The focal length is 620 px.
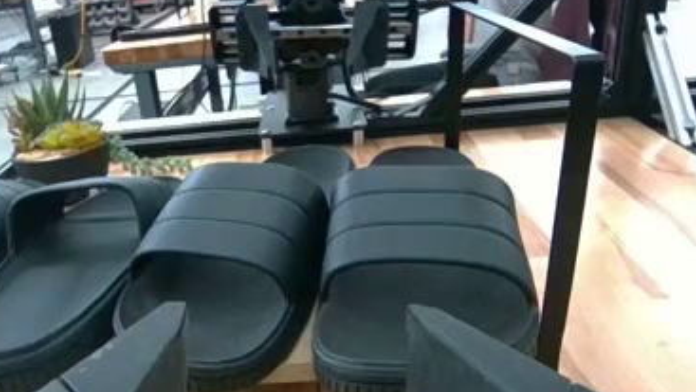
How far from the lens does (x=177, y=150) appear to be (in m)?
0.76

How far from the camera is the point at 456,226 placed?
0.961 ft

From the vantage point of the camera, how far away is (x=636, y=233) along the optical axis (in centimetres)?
50.2

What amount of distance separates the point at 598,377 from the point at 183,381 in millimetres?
309

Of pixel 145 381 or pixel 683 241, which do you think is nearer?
pixel 145 381

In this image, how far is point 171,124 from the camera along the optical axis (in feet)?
2.71

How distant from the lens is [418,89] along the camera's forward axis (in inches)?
31.24

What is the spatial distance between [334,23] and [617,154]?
315mm

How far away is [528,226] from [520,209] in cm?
3.1

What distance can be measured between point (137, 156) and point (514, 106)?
46.1 centimetres

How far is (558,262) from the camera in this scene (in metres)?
0.27

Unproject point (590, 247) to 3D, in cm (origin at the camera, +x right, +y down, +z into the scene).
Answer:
(17.7, 3.9, 48.6)

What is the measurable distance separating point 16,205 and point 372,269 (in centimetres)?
22.8

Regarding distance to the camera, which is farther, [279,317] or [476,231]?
[476,231]

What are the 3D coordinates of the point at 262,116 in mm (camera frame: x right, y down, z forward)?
(-111, -101, 785)

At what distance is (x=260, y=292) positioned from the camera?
0.28 meters

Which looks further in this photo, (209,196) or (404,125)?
(404,125)

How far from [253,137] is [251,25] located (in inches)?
8.38

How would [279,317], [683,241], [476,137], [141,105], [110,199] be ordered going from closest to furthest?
1. [279,317]
2. [110,199]
3. [683,241]
4. [476,137]
5. [141,105]

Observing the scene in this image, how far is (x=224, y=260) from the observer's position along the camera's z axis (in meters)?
0.26

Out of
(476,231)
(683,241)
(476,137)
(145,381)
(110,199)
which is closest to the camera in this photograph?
(145,381)

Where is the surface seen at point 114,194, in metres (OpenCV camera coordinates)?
(-0.169, -0.002, 0.425)

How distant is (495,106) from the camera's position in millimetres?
784
